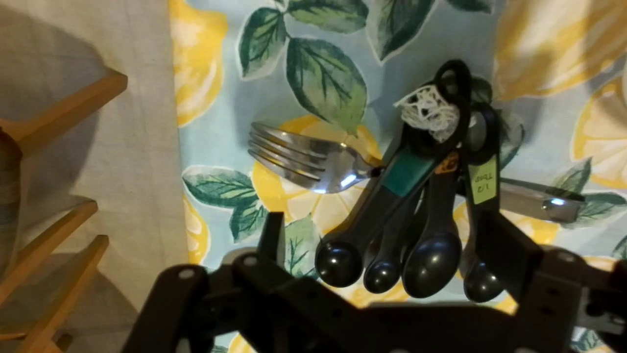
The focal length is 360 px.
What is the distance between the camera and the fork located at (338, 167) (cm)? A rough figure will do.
19 centimeters
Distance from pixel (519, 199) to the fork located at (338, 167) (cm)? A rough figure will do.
11 centimeters
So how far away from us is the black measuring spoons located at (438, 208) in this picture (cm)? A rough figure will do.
20 centimeters
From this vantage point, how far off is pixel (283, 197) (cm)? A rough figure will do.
21 centimeters
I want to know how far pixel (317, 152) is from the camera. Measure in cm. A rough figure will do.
18 centimeters
